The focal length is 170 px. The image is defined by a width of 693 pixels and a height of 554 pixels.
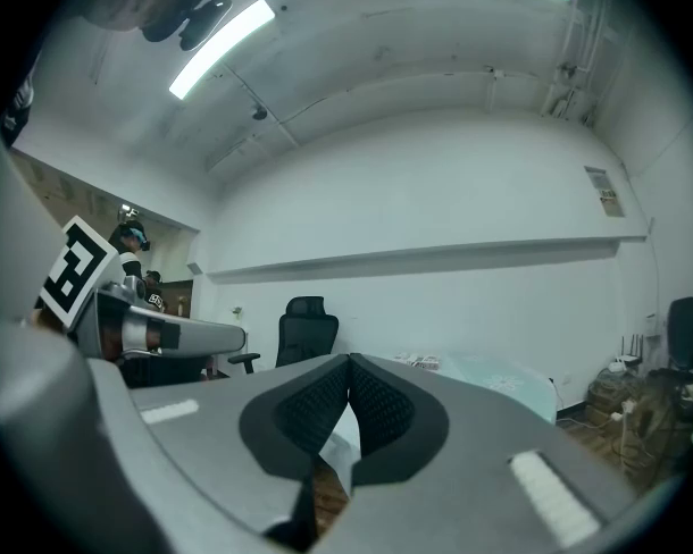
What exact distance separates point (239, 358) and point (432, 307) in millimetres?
1369

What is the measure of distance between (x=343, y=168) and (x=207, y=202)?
2490 millimetres

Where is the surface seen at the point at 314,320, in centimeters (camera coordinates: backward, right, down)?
(-131.2, -25.4, 34.3)

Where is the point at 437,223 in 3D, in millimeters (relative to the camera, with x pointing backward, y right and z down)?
(-1103, 651, -385)

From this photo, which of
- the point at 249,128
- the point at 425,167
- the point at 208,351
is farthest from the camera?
the point at 249,128

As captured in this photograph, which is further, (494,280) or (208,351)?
(494,280)

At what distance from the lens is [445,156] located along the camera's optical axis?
113.8 cm

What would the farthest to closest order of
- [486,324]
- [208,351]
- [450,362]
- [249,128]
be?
[249,128] > [486,324] > [450,362] > [208,351]

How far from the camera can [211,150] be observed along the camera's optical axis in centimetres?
197.1

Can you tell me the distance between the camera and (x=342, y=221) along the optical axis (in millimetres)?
1413

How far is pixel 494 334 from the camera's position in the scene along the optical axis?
36.91 inches

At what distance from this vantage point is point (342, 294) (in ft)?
4.82

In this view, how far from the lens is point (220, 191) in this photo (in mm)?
2542

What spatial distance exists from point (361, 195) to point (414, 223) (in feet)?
1.70

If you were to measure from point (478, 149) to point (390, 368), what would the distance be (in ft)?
6.05

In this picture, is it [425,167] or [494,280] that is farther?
[425,167]

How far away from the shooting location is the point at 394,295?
4.238 ft

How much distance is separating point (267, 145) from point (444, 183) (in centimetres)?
226.8

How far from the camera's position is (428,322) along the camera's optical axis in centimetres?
114.9

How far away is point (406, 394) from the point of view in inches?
2.47

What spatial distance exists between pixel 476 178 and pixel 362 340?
1570 mm

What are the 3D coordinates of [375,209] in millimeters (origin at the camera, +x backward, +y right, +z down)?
(-1313, 231, -545)

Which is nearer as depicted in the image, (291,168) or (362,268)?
(362,268)
